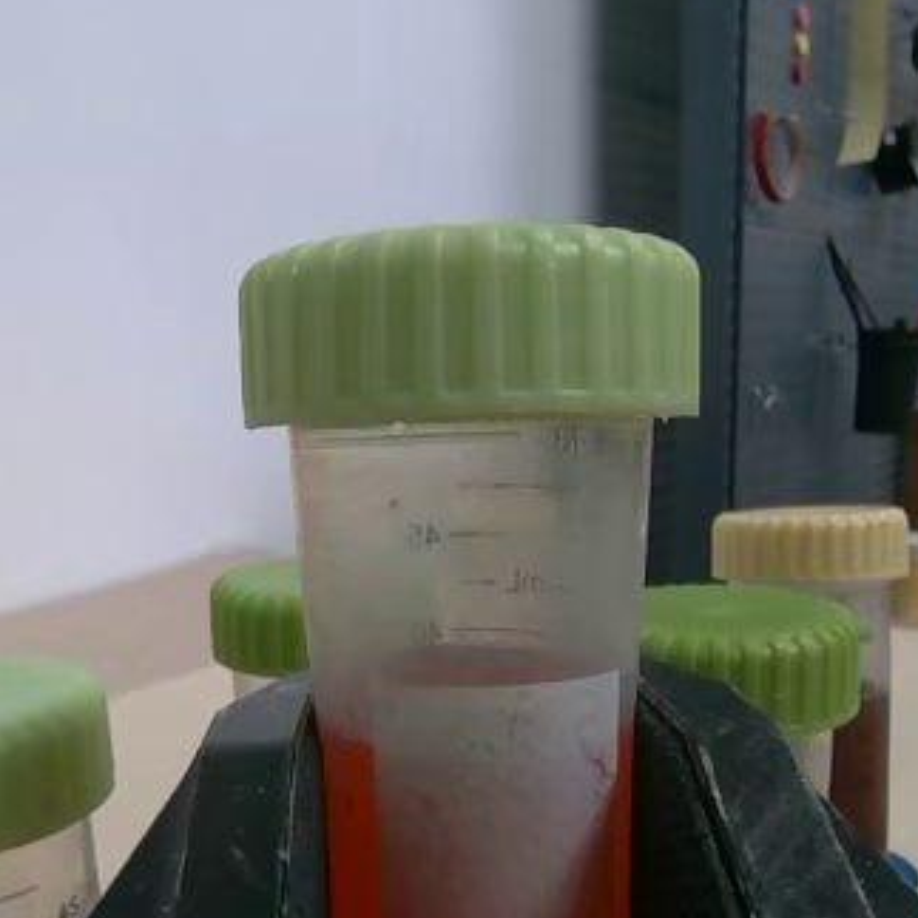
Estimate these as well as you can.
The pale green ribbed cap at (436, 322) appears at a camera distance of 0.07 m.
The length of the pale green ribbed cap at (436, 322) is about 0.03 m.
